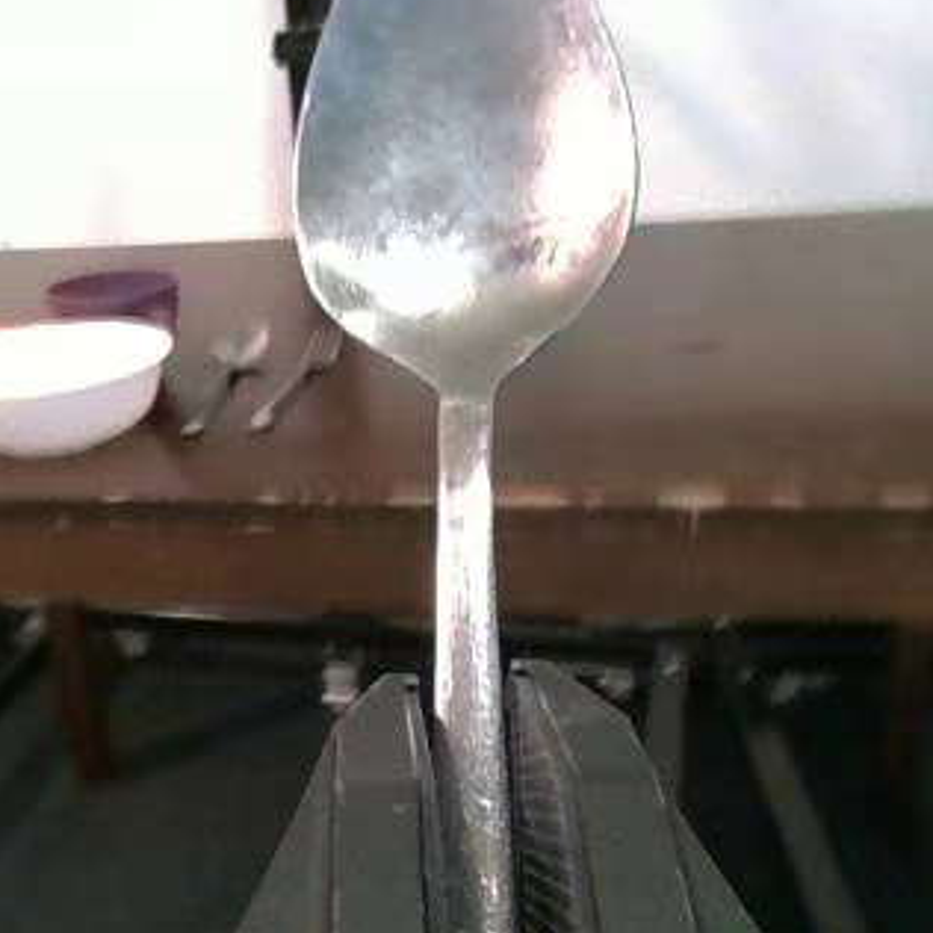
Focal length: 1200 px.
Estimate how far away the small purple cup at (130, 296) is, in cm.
84.9
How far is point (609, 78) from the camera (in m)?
0.138
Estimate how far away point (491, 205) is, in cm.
13.3
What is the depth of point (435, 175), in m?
0.135
